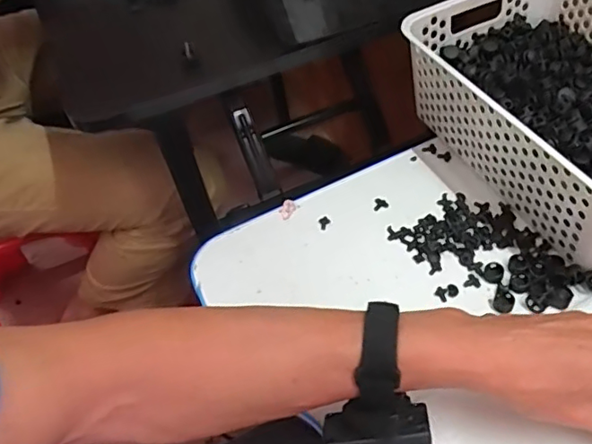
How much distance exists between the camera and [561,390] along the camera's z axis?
1.053 ft

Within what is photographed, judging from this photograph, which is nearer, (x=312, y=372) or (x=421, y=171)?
(x=312, y=372)

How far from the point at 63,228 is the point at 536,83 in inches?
24.64

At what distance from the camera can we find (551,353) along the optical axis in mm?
327

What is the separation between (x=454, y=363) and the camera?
0.333 meters

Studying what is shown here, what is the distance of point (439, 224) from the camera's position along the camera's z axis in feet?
1.707

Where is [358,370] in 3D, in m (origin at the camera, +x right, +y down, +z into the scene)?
(0.039, 0.091, 0.343)

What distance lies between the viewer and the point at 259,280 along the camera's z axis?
1.683 ft

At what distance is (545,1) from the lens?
23.39 inches

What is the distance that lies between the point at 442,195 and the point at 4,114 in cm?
65.2

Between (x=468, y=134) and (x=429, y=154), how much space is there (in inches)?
2.64

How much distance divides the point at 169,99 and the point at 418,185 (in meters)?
0.255

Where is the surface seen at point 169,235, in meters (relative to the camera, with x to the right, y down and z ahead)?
(-0.167, 0.017, 0.772)

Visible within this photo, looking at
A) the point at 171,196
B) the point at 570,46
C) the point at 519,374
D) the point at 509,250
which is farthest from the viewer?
the point at 171,196

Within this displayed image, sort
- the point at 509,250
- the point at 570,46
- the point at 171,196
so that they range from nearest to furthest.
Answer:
the point at 509,250 < the point at 570,46 < the point at 171,196

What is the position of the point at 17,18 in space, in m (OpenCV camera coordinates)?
(-0.452, -0.335, 0.960)

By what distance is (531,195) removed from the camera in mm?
470

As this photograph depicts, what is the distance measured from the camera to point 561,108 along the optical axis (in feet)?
1.460

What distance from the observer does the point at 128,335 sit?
341 millimetres

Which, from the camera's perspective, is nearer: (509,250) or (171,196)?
(509,250)

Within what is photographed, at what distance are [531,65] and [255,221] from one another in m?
0.312

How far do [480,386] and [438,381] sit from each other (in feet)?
0.085

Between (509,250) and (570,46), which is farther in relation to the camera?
(570,46)
